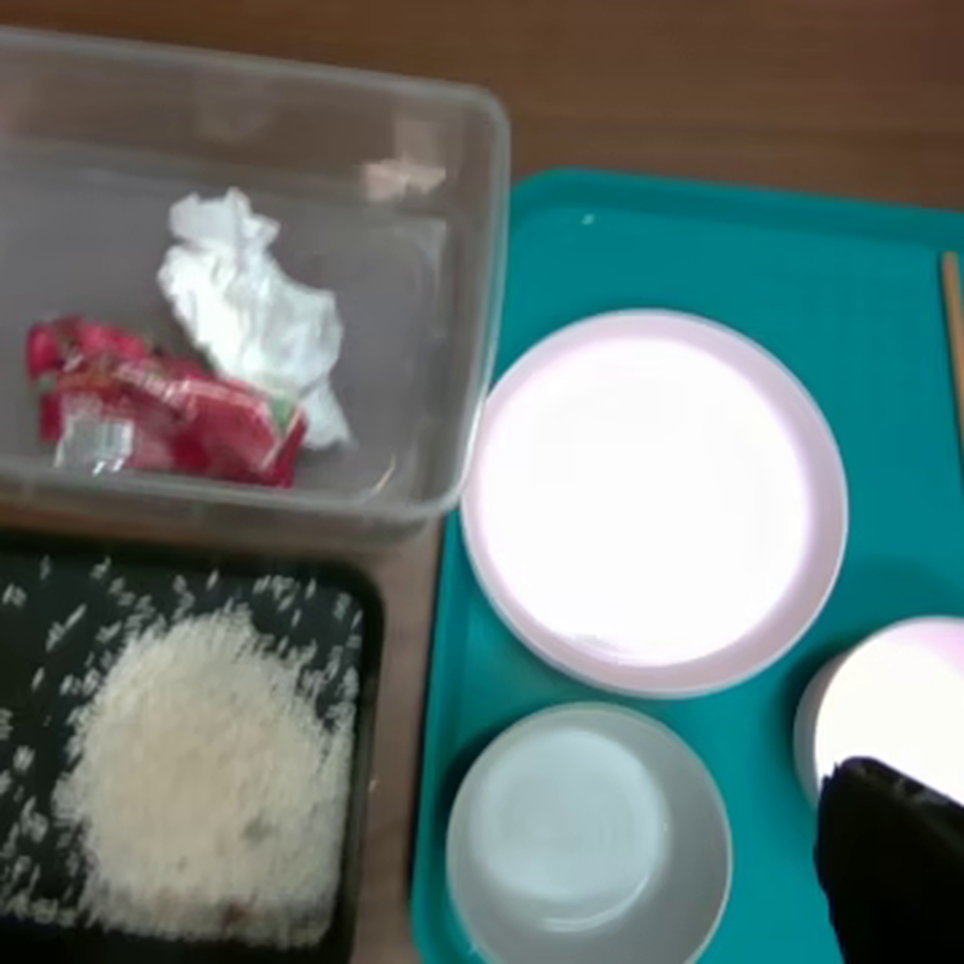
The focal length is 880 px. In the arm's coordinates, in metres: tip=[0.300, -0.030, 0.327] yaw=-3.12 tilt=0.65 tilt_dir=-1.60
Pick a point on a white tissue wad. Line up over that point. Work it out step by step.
White tissue wad: at (260, 319)
Spot straight below the gripper: (376, 686)
Offset right in the image: about -0.055 m
Offset up in the image: about 0.165 m
Image right, in the arm's axes = (cos(yaw), sin(yaw)) = (cos(-3.12), sin(-3.12)) = (-1.000, -0.022)
Image up, in the arm's axes = (-sin(yaw), cos(yaw)) = (0.022, -1.000)
Move = offset right * image right + offset up * image up = -0.055 * (-1.000, -0.022) + 0.165 * (0.022, -1.000) = (0.059, -0.164) m
New position = tip + move = (0.300, -0.030) + (0.059, -0.164) = (0.359, -0.194) m
Distance to move = sqrt(0.059^2 + (-0.164)^2) = 0.174 m
Lined up before the move (within 0.02 m)? 0.174 >= 0.02, so no
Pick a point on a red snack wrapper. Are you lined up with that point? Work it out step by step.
Red snack wrapper: at (141, 414)
Spot straight below the gripper: (376, 686)
Offset right in the image: about -0.110 m
Offset up in the image: about 0.122 m
Image right, in the arm's axes = (cos(yaw), sin(yaw)) = (cos(-3.12), sin(-3.12)) = (-1.000, -0.022)
Image up, in the arm's axes = (-sin(yaw), cos(yaw)) = (0.022, -1.000)
Move = offset right * image right + offset up * image up = -0.110 * (-1.000, -0.022) + 0.122 * (0.022, -1.000) = (0.113, -0.120) m
New position = tip + move = (0.300, -0.030) + (0.113, -0.120) = (0.413, -0.150) m
Distance to move = sqrt(0.113^2 + (-0.120)^2) = 0.165 m
Lined up (within 0.02 m)? 0.165 >= 0.02, so no
